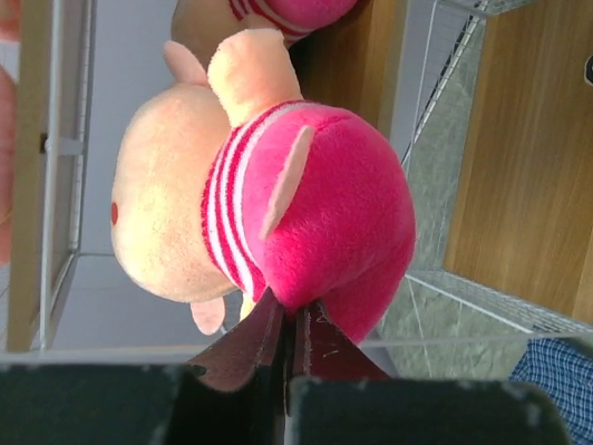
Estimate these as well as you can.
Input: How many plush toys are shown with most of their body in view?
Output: One plush toy.
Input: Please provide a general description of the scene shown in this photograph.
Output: A dark gripper at the bottom of the view is holding or touching a plush toy with a pale peach head and a bright pink body marked by white stripes. Around it are white wire racks and wood-grain surfaces, and part of another similar plush toy is visible at the top. A piece of dark blue, textured material appears in the lower right corner.
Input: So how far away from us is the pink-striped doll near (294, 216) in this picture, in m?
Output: Approx. 0.120 metres.
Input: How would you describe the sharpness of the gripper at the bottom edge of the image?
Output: The nearest part of the gripper appears dark and somewhat blurred.
